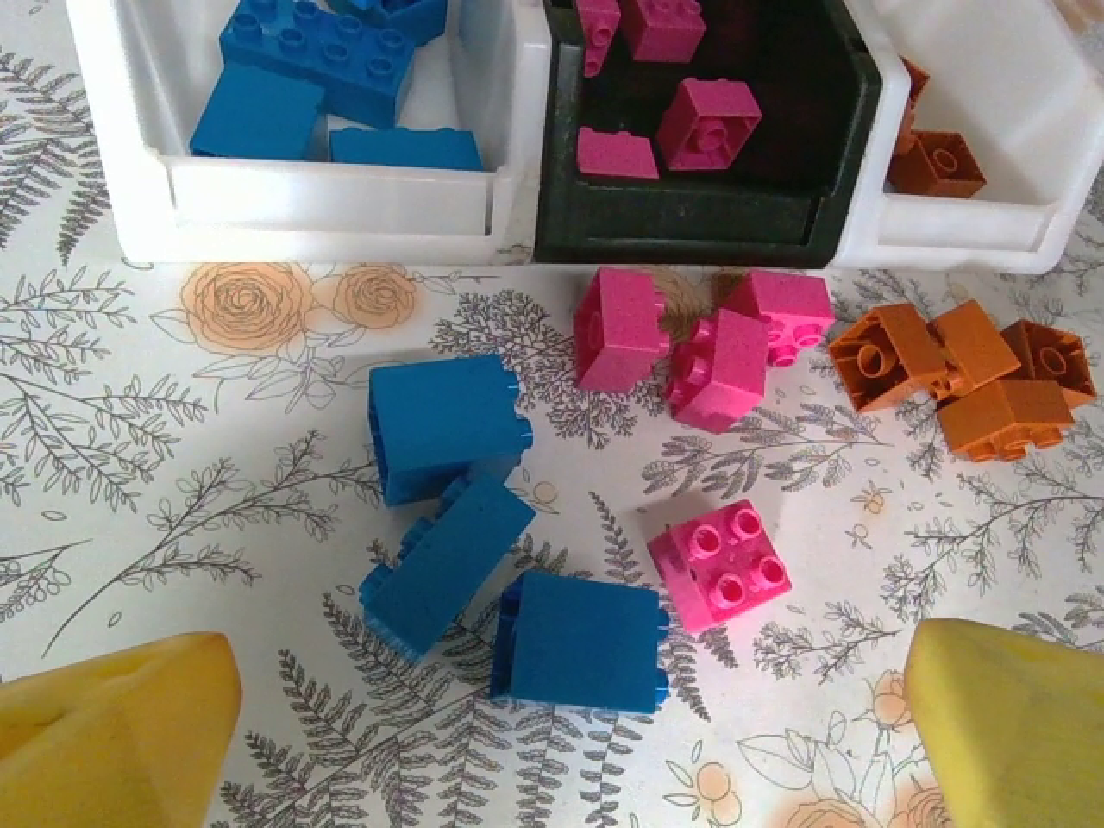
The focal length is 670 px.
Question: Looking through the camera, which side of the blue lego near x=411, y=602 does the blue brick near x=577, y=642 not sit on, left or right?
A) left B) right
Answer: A)

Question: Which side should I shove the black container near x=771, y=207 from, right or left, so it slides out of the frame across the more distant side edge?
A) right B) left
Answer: A)

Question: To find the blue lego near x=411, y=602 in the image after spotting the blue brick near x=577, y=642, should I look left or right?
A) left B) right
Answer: A)

